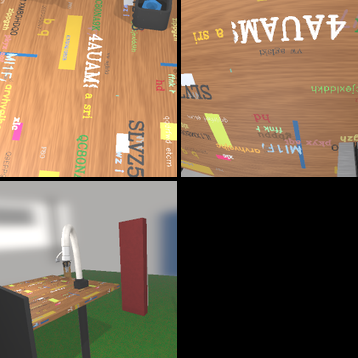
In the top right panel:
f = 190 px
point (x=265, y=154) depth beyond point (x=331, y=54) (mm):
130
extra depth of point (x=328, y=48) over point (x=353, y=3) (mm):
34
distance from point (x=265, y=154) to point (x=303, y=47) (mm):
213
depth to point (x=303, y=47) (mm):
217
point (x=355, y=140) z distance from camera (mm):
263
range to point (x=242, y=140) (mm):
338
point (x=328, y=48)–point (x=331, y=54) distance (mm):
7
